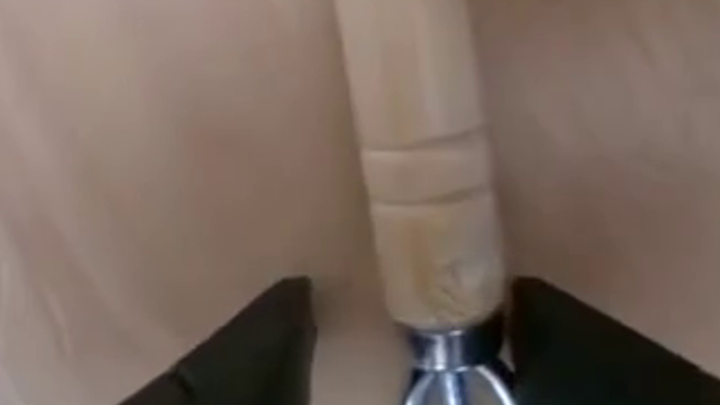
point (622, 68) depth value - 9.7 centimetres
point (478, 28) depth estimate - 9.5 centimetres
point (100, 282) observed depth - 10.1 centimetres
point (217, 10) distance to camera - 9.5 centimetres
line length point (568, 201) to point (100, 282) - 6.6 centimetres
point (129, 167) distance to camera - 9.8 centimetres
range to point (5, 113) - 9.7 centimetres
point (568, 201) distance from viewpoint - 10.0 centimetres
